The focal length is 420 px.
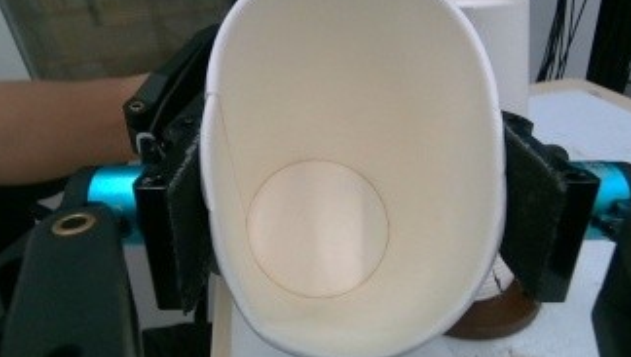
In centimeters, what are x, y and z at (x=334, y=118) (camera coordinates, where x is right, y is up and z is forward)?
(0.7, 2.3, 15.9)

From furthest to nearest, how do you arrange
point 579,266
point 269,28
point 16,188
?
point 16,188 > point 579,266 > point 269,28

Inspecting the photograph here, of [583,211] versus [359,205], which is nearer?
[583,211]

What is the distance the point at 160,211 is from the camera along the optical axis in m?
0.077

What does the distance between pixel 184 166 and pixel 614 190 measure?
8.6 cm

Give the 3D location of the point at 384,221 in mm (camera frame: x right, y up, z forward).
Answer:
(26, -16, 163)

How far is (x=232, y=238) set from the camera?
0.100 metres

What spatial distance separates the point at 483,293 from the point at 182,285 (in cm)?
25.1

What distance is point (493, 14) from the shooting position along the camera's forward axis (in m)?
0.205

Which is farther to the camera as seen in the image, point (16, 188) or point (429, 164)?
point (16, 188)

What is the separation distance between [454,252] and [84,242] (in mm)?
81

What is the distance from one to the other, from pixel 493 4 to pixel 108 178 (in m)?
0.194

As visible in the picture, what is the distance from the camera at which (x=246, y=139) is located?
0.136 meters

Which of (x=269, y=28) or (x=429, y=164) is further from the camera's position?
(x=429, y=164)

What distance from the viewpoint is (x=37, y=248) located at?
67 millimetres

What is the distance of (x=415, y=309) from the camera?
0.326ft

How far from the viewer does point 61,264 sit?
6.4 centimetres

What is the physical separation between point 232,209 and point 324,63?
0.187 feet

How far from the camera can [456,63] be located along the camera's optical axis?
10.5 cm

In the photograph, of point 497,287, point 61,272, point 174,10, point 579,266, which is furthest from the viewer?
point 174,10

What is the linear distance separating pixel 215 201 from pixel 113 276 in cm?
2.8

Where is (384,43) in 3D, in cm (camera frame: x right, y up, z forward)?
(2.1, 4.1, 12.6)

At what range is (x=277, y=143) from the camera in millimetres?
159
